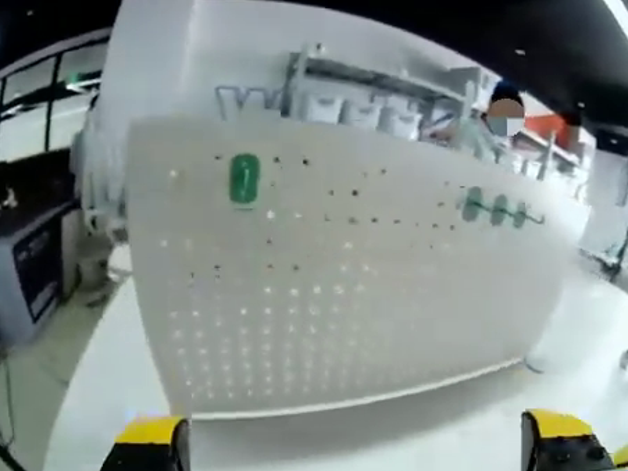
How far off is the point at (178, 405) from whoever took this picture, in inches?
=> 12.6in
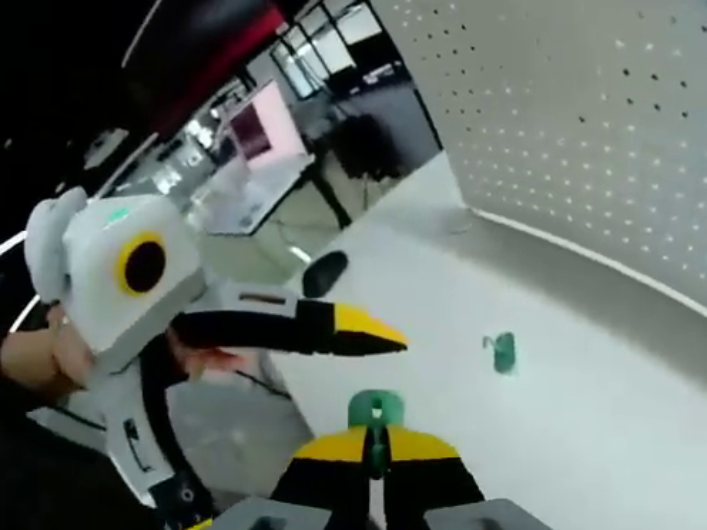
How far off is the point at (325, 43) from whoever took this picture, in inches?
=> 176.0in
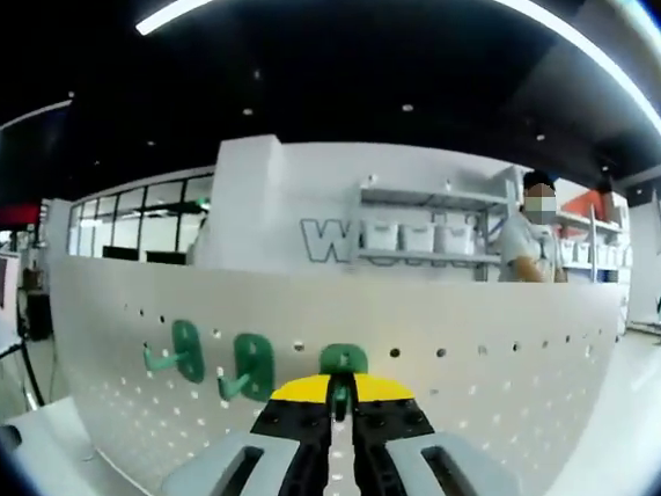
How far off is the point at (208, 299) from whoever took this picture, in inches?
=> 5.3in
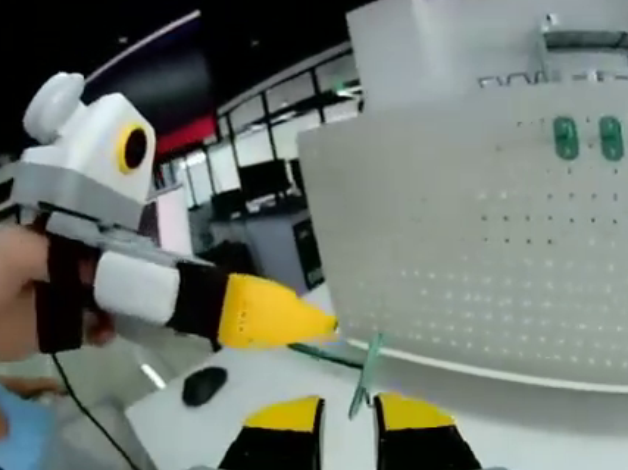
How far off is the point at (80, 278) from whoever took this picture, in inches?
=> 3.9in
